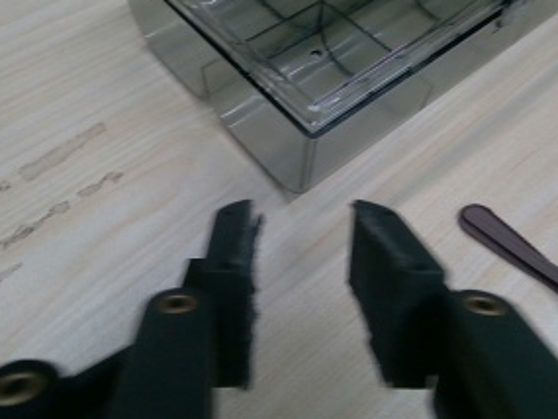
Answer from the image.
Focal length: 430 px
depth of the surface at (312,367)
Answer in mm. approximately 139 mm
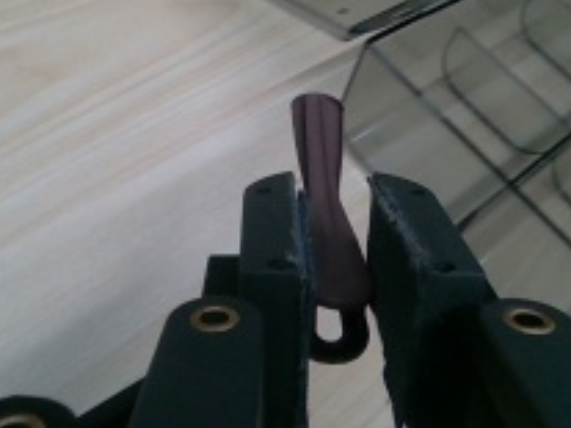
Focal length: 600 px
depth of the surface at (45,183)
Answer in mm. approximately 190 mm
